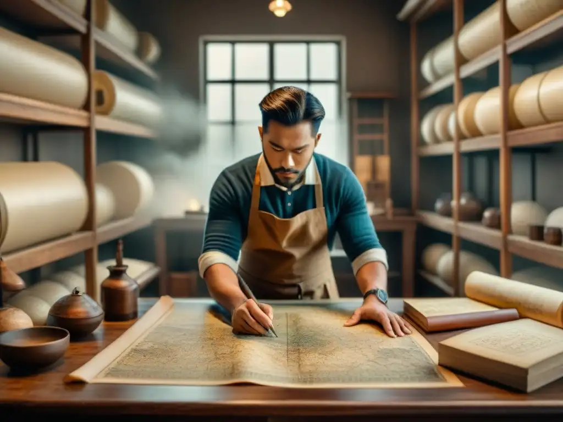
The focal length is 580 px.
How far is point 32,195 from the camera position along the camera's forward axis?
2844 mm

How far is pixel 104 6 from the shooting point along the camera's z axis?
4355mm

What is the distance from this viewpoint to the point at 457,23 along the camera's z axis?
4.55 metres

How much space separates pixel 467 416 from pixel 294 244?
1397 millimetres

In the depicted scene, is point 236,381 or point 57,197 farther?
point 57,197

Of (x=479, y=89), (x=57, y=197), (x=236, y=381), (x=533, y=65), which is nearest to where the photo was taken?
(x=236, y=381)

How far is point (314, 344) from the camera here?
1.80 metres

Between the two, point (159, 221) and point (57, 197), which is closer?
point (57, 197)

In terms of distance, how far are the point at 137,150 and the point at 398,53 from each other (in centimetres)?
293

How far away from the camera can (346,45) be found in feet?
19.8

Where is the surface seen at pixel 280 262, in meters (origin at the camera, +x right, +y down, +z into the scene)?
(0.00, 0.25, 2.73)

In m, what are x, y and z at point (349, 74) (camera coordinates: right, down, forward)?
(0.71, -1.43, 6.05)

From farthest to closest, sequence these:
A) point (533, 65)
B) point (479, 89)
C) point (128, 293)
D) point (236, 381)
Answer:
point (479, 89)
point (533, 65)
point (128, 293)
point (236, 381)

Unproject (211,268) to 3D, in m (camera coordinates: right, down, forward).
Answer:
(-0.28, 0.23, 2.34)

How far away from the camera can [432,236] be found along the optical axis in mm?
6035

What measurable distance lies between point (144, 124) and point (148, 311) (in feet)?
11.4

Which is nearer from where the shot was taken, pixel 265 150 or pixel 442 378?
pixel 442 378

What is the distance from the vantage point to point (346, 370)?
5.19ft

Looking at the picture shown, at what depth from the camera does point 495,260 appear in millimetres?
4977

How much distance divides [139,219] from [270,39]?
7.98 feet

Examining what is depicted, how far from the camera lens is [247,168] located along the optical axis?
2656 mm

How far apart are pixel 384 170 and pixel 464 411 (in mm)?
4647

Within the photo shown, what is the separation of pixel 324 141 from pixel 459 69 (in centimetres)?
192
